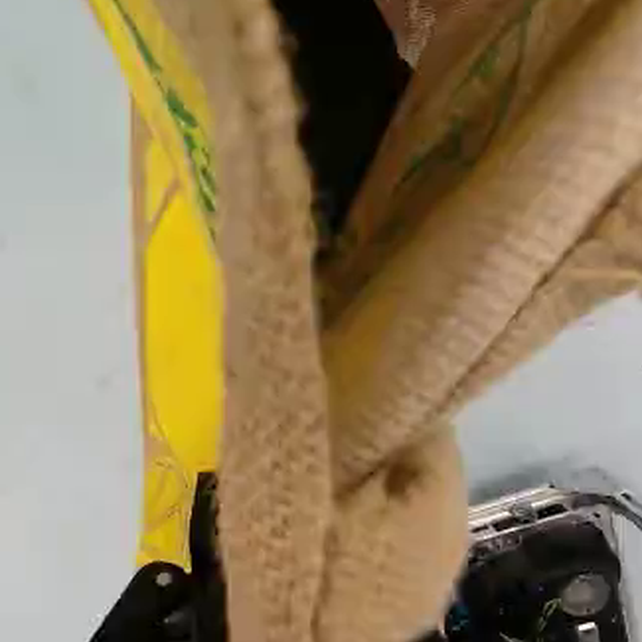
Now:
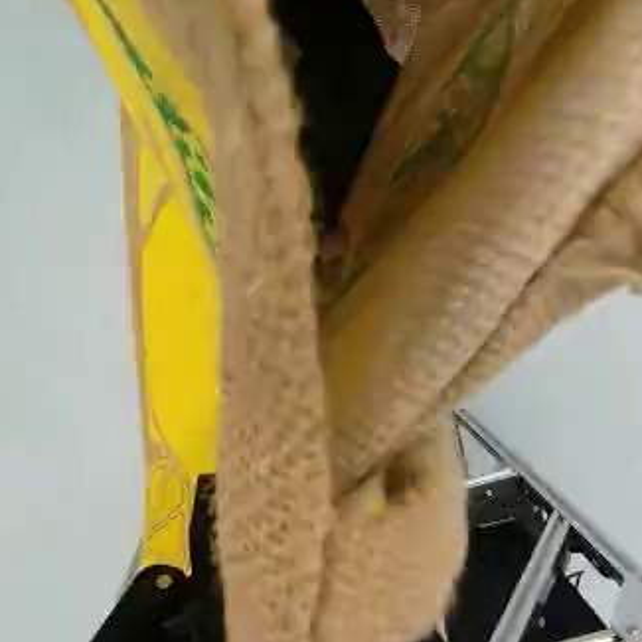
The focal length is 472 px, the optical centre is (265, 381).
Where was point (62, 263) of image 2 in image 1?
[46, 302]
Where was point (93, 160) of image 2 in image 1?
[84, 160]
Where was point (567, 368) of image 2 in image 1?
out of view
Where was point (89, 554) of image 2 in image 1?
out of view
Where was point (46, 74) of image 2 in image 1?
[15, 43]
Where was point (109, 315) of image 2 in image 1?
[112, 368]
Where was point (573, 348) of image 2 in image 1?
out of view
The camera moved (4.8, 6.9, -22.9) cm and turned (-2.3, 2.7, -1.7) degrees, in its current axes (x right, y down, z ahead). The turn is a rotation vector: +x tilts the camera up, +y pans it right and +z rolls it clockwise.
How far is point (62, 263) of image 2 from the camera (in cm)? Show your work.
Match in image 1: (46, 302)
Lens distortion: small
With the camera's turn undone = (46, 302) rotated by (2.3, -2.7, 1.7) degrees = (19, 273)
Parallax in x = 19 - 62 = -43 px
Pixels from centre = 19 - 265 = -246 px
Depth = (focal length * move right - pixels from centre * move ahead) / parallax = (472 * 4.8 - (-246) * (-22.9)) / (-43) = (2265.6 - 5633.4) / (-43) = -3367.8 / (-43) = 78.3 cm
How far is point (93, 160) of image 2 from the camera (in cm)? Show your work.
Match in image 1: (84, 160)
Lens distortion: small
With the camera's turn undone = (84, 160) rotated by (2.3, -2.7, 1.7) degrees = (61, 126)
Parallax in y = 126 - 160 = -34 px
Pixels from centre = 126 - 381 = -255 px
Depth = (focal length * move down - pixels from centre * move ahead) / parallax = (472 * 6.9 - (-255) * (-22.9)) / (-34) = (3256.8 - 5839.5) / (-34) = -2582.7 / (-34) = 76.0 cm
